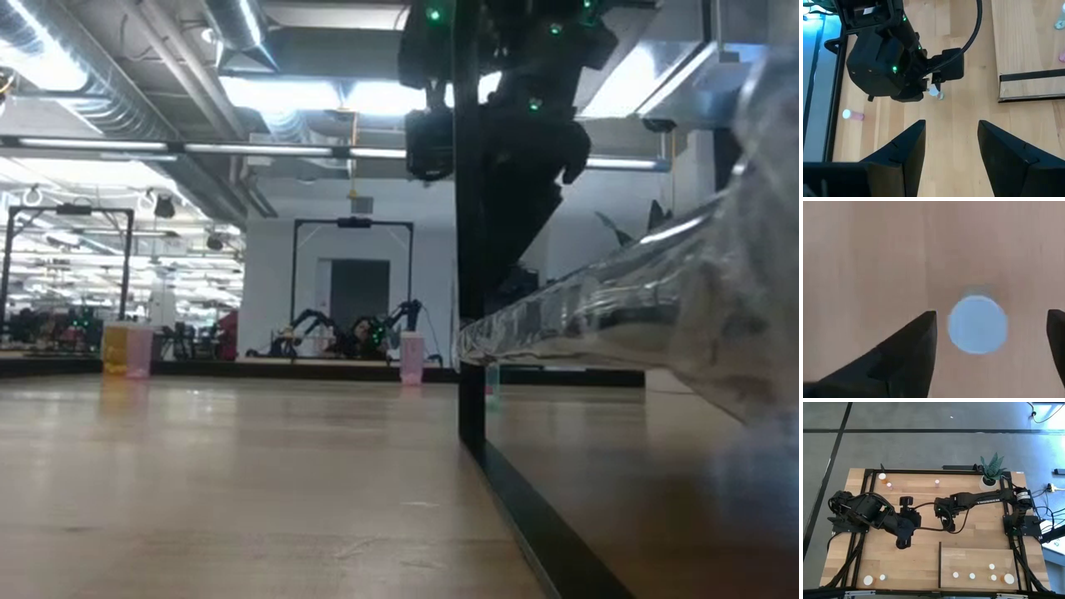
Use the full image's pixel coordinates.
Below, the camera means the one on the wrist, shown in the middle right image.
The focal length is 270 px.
Measured from the camera, the round white cap at pixel (x=977, y=326) is 120 mm away.
The physical width of the round white cap at pixel (x=977, y=326) comes out to 26 mm.
